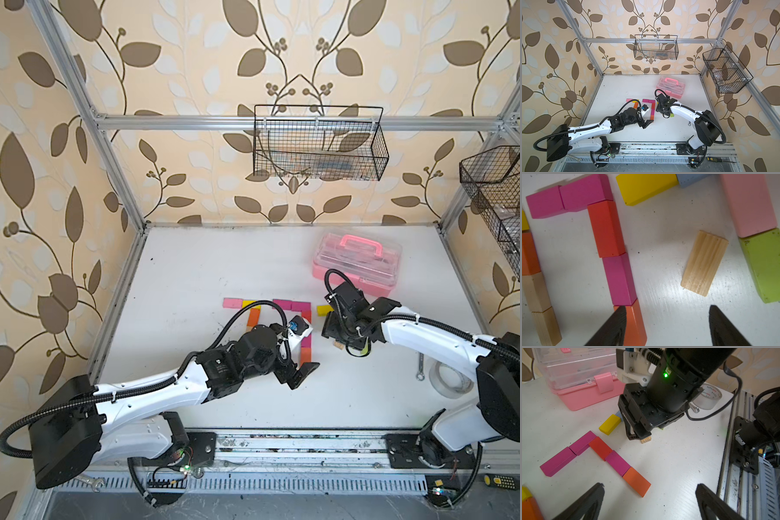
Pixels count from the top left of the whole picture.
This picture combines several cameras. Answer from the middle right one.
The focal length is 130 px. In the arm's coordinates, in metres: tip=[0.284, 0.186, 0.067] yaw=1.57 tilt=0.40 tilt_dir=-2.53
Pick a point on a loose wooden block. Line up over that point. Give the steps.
Loose wooden block: pixel (704, 264)
Going straight down, the gripper lands at: (678, 279)
Error right in the image ≈ 0.029 m
Error up in the image ≈ 0.024 m
Image right, in the arm's axes = (cos(yaw), sin(yaw)) = (cos(1.57), sin(1.57)) = (0.001, 1.000)
Image up, in the arm's axes = (-sin(yaw), cos(yaw)) = (-1.000, 0.001)
Move = error right * image right + error up * image up = 0.029 * (0.001, 1.000) + 0.024 * (-1.000, 0.001) = (-0.024, 0.029) m
New position = tip + move = (0.284, 0.186) + (-0.024, 0.029) = (0.260, 0.215) m
Distance to move = sqrt((-0.024)^2 + 0.029^2) = 0.038 m
Lined up already (within 0.02 m)? 0.038 >= 0.02, so no
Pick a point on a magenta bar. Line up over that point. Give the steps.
Magenta bar: pixel (570, 197)
Going straight down, the gripper lands at: (678, 279)
Error right in the image ≈ -0.131 m
Error up in the image ≈ 0.092 m
Image right, in the arm's axes = (cos(yaw), sin(yaw)) = (cos(1.57), sin(1.57)) = (0.001, 1.000)
Image up, in the arm's axes = (-sin(yaw), cos(yaw)) = (-1.000, 0.001)
Move = error right * image right + error up * image up = -0.131 * (0.001, 1.000) + 0.092 * (-1.000, 0.001) = (-0.092, -0.131) m
New position = tip + move = (0.284, 0.186) + (-0.092, -0.131) = (0.192, 0.055) m
Distance to move = sqrt((-0.092)^2 + (-0.131)^2) = 0.160 m
Lined up already (within 0.02 m)? 0.160 >= 0.02, so no
